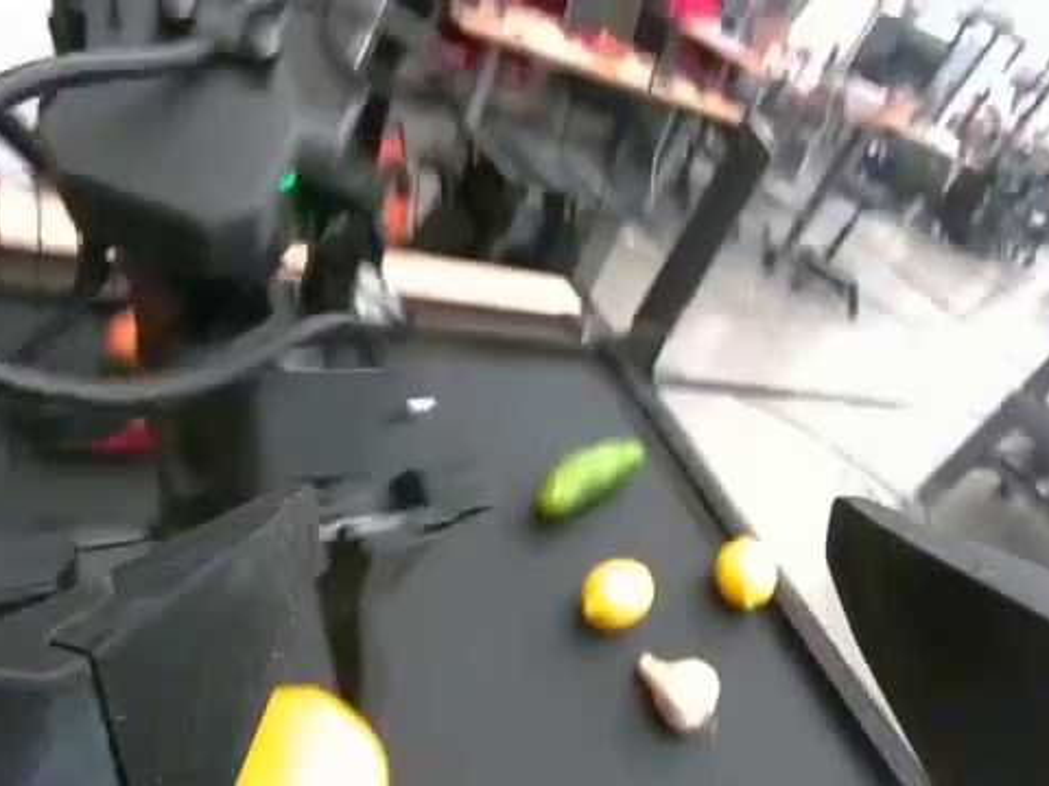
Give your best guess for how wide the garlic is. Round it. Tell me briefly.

About 2in across.

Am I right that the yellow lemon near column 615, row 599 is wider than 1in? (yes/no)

Yes.

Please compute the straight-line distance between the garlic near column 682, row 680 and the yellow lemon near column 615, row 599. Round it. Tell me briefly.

~3in

